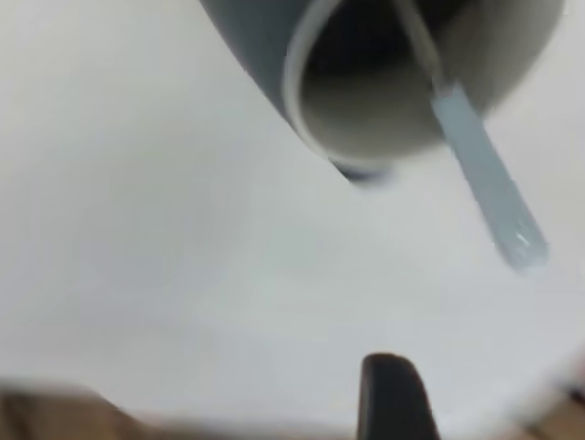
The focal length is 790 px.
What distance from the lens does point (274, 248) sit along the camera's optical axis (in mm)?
421

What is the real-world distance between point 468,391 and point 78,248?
42.8cm

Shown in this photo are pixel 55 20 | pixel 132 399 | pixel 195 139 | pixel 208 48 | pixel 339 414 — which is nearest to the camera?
pixel 55 20

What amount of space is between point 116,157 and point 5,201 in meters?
0.05

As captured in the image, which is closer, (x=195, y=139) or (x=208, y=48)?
(x=208, y=48)

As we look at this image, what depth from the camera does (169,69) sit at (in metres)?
0.30

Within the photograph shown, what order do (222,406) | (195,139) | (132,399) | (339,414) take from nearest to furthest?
(195,139), (132,399), (222,406), (339,414)

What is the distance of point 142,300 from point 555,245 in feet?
0.94

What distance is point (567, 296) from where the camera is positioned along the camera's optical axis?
0.61m

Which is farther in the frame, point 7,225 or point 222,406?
point 222,406

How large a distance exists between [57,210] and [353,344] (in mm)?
260

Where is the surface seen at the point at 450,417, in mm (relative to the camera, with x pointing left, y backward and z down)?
(-140, -712, 175)

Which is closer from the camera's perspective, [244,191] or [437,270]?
[244,191]

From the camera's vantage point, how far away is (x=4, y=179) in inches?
12.36

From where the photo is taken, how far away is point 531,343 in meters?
0.66

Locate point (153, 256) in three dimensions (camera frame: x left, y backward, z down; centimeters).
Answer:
(6.8, -38.7, 1.8)

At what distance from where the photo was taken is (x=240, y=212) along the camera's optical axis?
1.272 feet

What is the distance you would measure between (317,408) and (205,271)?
218 millimetres

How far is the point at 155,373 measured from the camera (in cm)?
46.6

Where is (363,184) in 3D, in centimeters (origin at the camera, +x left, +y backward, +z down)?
(-3.6, -40.9, -1.8)

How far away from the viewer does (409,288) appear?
510mm

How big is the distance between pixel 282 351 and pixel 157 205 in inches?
7.14

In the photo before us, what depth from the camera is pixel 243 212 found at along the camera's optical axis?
1.274 feet
